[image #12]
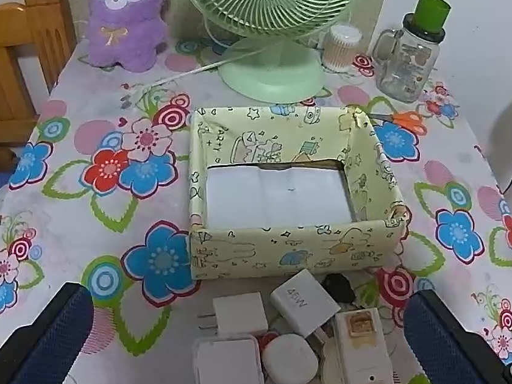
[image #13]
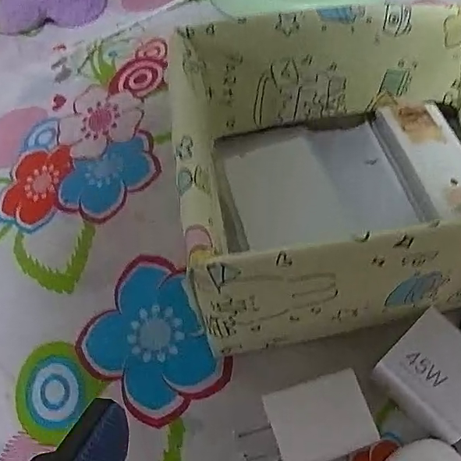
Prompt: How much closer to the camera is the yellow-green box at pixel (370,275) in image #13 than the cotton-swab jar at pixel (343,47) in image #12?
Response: 39.7 cm

